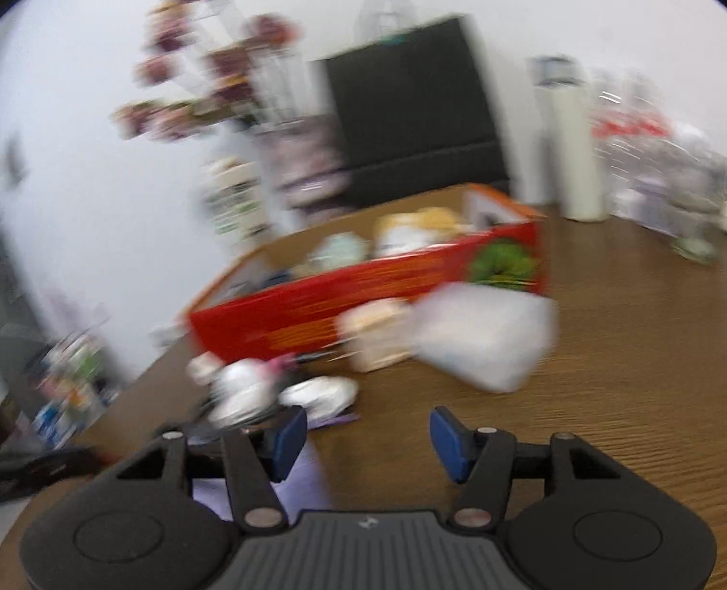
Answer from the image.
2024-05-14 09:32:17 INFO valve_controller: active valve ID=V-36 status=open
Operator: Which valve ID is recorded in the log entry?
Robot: The recorded valve ID is V-36.
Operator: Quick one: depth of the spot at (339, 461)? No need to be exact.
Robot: 19 centimeters
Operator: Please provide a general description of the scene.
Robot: A black gripper is in the foreground, facing a brown wooden surface that holds an open box of assorted items and several smaller objects. Behind the box are flowers, a dark panel and some clear bottles, set against a pale wall.
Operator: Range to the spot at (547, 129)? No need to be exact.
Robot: 49 centimeters
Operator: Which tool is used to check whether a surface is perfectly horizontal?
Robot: A spirit level
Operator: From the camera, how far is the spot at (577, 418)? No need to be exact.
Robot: 16 centimeters
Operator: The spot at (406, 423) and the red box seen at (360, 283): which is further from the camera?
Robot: the red box seen at (360, 283)
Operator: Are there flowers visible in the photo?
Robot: Yes, there are flowers in the upper left of the photo.
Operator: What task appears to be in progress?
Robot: Possibly sorting or tidying tabletop items
